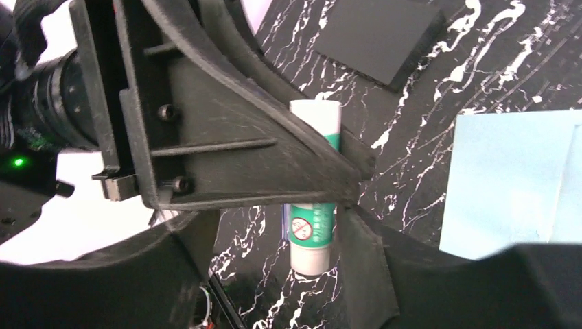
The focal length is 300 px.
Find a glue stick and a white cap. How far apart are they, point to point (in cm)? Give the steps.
Glue stick: pixel (318, 112), depth ~ 11.2 cm
White cap: pixel (309, 258), depth ~ 12.7 cm
Gap across the image ~ 6.0 cm
Depth gap = 12.7 - 11.2 = 1.5 cm
Straight-line distance = sqrt(gap across the image**2 + depth gap**2) = sqrt(6.0**2 + 1.5**2) = 6.2 cm
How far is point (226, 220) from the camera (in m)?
0.547
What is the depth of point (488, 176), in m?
0.286
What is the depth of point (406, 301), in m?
0.067
